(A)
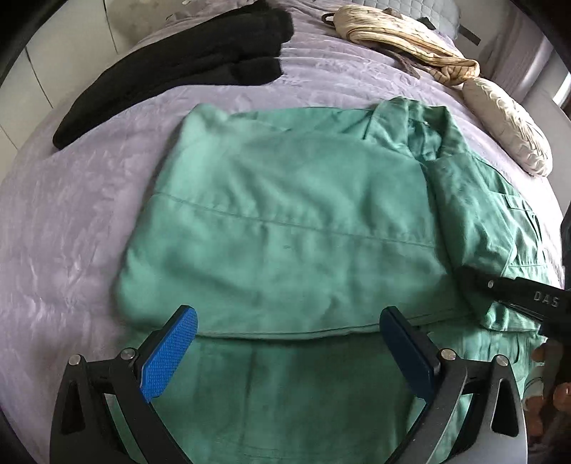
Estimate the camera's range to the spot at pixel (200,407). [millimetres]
Around 112 mm.
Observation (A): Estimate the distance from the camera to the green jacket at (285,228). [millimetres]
I'd say 163 mm.
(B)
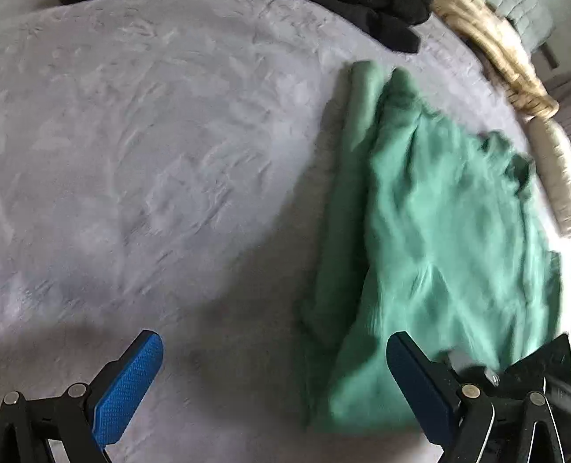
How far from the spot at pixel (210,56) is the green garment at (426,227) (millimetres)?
I get 214 mm.
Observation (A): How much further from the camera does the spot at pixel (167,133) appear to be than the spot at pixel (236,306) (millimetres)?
by 58 mm
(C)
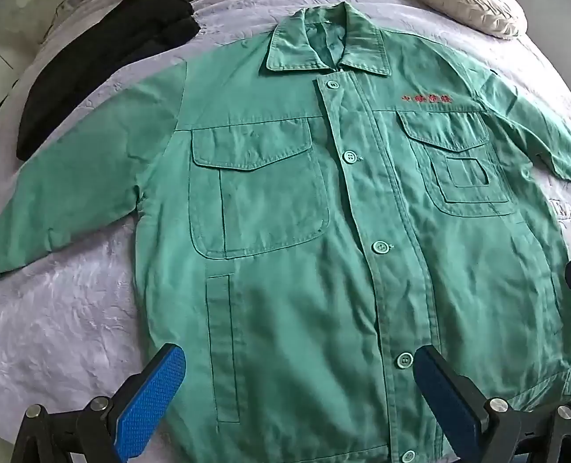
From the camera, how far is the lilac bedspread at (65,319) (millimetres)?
233 mm, roughly.
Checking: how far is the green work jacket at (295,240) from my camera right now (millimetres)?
Around 252 mm.
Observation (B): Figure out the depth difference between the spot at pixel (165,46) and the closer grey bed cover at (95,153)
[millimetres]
That's about 25 mm.
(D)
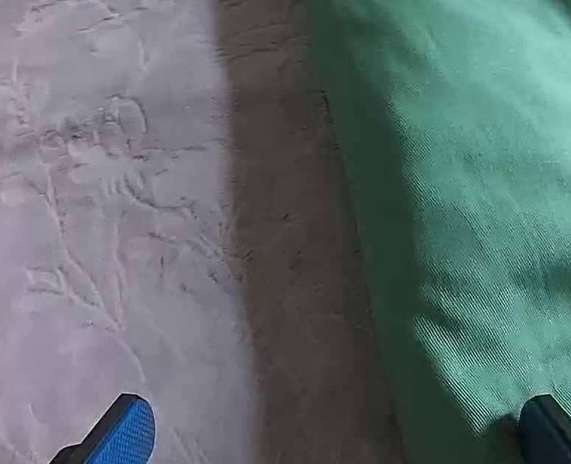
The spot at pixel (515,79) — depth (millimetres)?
Roughly 123 mm.
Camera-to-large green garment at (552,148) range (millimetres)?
The large green garment at (552,148) sits about 116 mm away.
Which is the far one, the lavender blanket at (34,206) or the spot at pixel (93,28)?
Probably the spot at pixel (93,28).
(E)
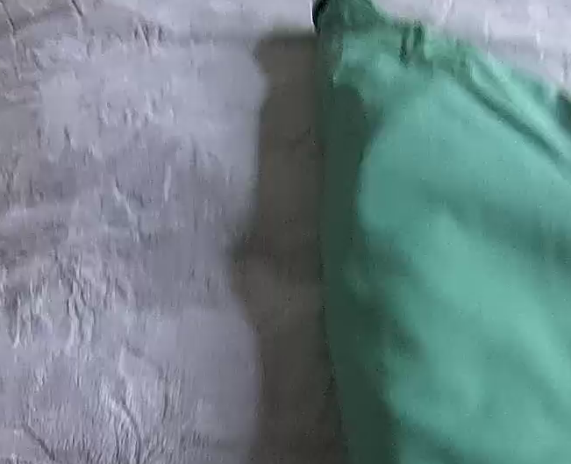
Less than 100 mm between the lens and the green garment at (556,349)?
Nope
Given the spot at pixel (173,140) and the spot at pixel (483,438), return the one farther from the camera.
The spot at pixel (173,140) lies farther out.
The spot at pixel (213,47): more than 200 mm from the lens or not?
Yep
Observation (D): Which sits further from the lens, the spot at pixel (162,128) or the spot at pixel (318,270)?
The spot at pixel (162,128), it's more distant.
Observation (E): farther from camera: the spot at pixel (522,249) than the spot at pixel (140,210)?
Nope
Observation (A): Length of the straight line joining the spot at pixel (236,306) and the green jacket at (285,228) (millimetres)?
68 mm or so.
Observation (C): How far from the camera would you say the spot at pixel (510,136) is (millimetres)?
The camera is 272 mm from the spot at pixel (510,136).
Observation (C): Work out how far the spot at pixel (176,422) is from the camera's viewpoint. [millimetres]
About 191 mm.
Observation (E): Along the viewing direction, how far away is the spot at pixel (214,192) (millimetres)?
Looks like 283 mm.
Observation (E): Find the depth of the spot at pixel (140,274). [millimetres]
Approximately 263 mm.
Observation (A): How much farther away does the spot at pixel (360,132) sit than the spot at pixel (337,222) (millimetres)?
36 mm more distance.
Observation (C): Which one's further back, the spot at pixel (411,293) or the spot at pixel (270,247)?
the spot at pixel (270,247)
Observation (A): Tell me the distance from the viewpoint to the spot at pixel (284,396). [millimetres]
Looks like 119 mm.
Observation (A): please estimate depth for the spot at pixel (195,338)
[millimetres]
The camera is 130 mm from the spot at pixel (195,338).
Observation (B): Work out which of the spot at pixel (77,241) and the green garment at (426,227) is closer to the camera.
The spot at pixel (77,241) is closer.
